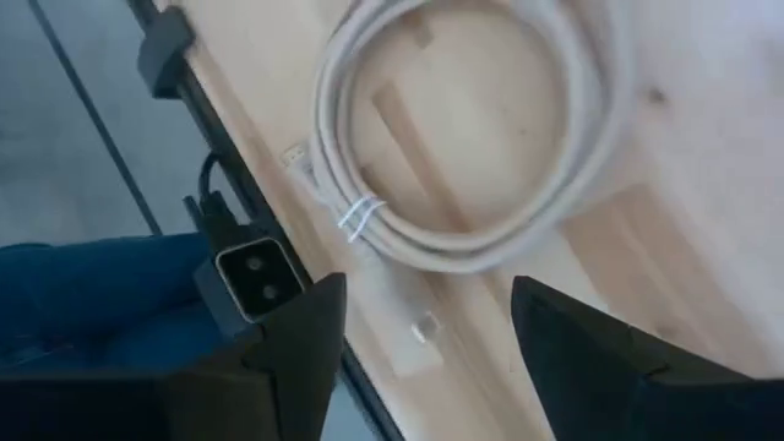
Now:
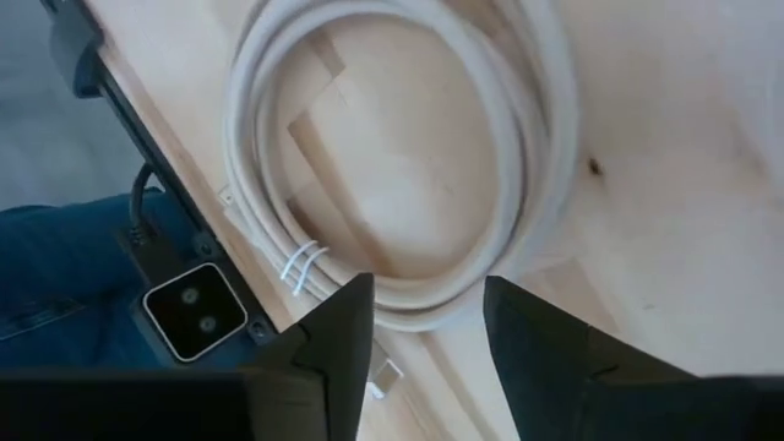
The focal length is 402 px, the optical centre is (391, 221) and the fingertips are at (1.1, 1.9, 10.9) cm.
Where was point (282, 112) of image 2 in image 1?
[366, 85]
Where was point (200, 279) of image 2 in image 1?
[262, 252]
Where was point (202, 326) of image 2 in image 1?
[265, 293]
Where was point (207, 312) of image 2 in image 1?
[269, 282]
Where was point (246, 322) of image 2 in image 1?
[299, 288]
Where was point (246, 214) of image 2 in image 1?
[317, 168]
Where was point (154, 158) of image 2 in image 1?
[222, 147]
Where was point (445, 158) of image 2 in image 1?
[521, 105]
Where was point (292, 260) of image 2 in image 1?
[353, 208]
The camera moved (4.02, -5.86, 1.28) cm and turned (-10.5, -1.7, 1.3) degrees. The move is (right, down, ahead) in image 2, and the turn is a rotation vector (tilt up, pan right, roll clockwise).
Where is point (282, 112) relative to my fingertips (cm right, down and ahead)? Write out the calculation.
Same point in image 1: (366, 85)
Lens distortion: small
Corrected for the turn = (366, 85) rotated by (10.5, 1.7, -1.3) degrees = (372, -3)
Shift in y = -3 − 112 = -115 px
Pixels from centre = -3 − 221 = -224 px
Depth = (focal length × move down − pixels from centre × move ahead) / shift = (402 × (-5.86) − (-224) × 1.28) / (-115) = (-2355.72 − (-286.72)) / (-115) = -2069 / (-115) = 18.0 cm
Right of the camera = (x − centre x) × depth / focal length = (282 − 391) × 18.0 / 402 = -4.9 cm
Down from the camera = (y − centre y) × depth / focal length = (112 − 221) × 18.0 / 402 = -4.9 cm
Offset = (right, down, depth) − fingertips = (-4.9, -4.9, 18.0) − (1.1, 1.9, 10.9) = (-6.0, -6.8, 7.1) cm
Is that point where the fingertips would close? no
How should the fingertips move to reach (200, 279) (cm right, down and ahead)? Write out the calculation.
Same point in image 1: (262, 252)
Lens distortion: small
Corrected for the turn = (262, 252) rotated by (10.5, 1.7, -1.3) degrees = (275, 181)
Shift in y = 181 − 279 = -98 px
Pixels from centre = 181 − 221 = -40 px
Depth = (focal length × move down − pixels from centre × move ahead) / shift = (402 × (-5.86) − (-40) × 1.28) / (-98) = (-2355.72 − (-51.2)) / (-98) = -2304.52 / (-98) = 23.5 cm
Right of the camera = (x − centre x) × depth / focal length = (200 − 391) × 23.5 / 402 = -11.2 cm
Down from the camera = (y − centre y) × depth / focal length = (279 − 221) × 23.5 / 402 = 3.4 cm
Offset = (right, down, depth) − fingertips = (-11.2, 3.4, 23.5) − (1.1, 1.9, 10.9) = (-12.3, 1.5, 12.6) cm
Is that point where the fingertips would close? no
